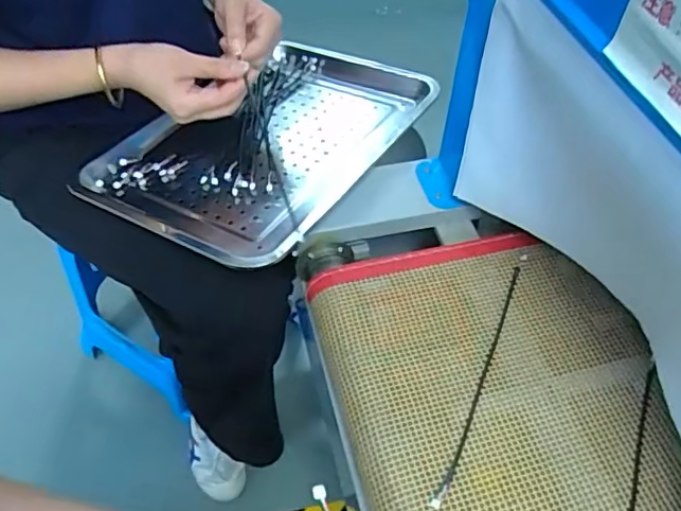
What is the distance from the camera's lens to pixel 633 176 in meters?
0.436

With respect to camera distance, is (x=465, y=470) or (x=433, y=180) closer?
(x=465, y=470)

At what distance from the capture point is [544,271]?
1.995ft

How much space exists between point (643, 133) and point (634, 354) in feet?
0.848

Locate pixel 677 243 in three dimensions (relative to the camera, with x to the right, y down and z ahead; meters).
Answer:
(0.243, -0.009, 0.417)

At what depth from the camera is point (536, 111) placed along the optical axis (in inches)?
20.35

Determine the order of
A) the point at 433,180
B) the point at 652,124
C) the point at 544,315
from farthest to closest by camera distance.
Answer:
the point at 433,180
the point at 544,315
the point at 652,124

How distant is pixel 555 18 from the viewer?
16.58 inches

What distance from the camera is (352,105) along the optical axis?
793 mm

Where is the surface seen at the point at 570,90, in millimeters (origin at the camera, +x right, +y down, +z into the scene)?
(182, -130, 460)

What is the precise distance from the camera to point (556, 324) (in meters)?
0.573

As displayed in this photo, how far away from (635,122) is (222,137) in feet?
1.636

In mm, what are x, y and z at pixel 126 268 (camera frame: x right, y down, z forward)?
(-255, 16, 718)

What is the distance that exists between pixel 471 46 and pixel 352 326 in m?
0.300

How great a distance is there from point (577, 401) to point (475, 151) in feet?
0.847

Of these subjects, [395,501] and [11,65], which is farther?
[11,65]

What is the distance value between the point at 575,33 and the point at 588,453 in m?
0.339

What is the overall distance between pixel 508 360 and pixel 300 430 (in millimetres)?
664

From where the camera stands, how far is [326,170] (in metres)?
0.694

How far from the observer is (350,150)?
2.351 feet

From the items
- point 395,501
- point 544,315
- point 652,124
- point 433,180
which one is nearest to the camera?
point 652,124

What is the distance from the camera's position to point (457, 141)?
67.8 centimetres

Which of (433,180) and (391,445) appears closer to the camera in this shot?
(391,445)
